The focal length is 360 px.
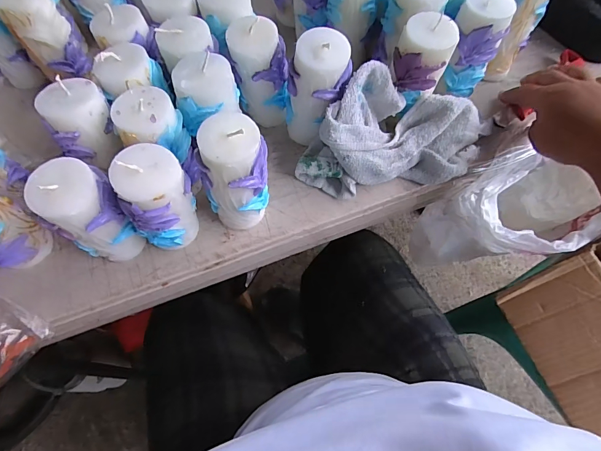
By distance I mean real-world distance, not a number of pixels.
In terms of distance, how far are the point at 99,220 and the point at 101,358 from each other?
65.6cm

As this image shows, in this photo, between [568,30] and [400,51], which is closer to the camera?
[400,51]

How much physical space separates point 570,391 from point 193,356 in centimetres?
46.1

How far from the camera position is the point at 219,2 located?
1.090 feet

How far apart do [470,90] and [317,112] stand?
18.4 cm

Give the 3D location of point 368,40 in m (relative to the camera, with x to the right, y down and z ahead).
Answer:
(0.077, -0.210, 0.411)

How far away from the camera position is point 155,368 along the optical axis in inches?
18.72

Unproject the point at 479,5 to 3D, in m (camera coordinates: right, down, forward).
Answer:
(0.161, -0.198, 0.326)

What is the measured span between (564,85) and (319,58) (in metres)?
0.227

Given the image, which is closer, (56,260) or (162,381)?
(56,260)

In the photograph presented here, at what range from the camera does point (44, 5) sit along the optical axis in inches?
13.79

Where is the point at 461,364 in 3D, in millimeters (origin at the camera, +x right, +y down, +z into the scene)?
(186, 161, 419)

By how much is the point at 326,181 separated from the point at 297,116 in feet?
0.231

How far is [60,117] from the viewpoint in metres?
0.274

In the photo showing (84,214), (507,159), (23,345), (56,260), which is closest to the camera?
(84,214)

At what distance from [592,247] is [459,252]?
0.156 metres

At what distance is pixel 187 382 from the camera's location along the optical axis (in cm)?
43.4

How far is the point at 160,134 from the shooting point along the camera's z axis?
277 millimetres

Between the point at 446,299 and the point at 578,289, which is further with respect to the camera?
the point at 446,299

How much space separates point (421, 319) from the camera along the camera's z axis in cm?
44.9

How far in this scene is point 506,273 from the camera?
1.107m

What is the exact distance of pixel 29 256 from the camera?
324 mm

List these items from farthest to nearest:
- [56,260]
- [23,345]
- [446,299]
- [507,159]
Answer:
1. [446,299]
2. [507,159]
3. [56,260]
4. [23,345]
